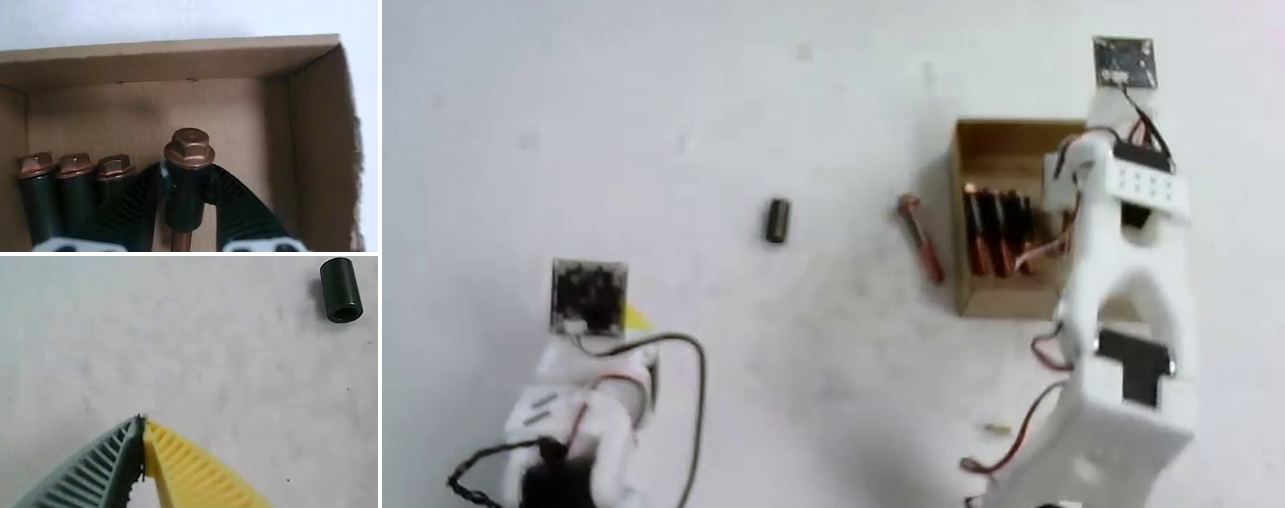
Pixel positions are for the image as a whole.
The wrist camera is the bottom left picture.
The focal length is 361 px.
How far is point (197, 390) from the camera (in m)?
0.20
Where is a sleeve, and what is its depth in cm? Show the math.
Position in the image: (342, 290)
Endpoints: (333, 259), (347, 322)
Size in the image = √((347 − 333)² + (322 − 259)²) = 65 px
Physical size ≈ 3.8 cm
Depth = focal length × physical size ÷ size in the image = 361 × 3.8 ÷ 65 = 21.1 cm
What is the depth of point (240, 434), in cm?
18.1
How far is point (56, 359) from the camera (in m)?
0.22
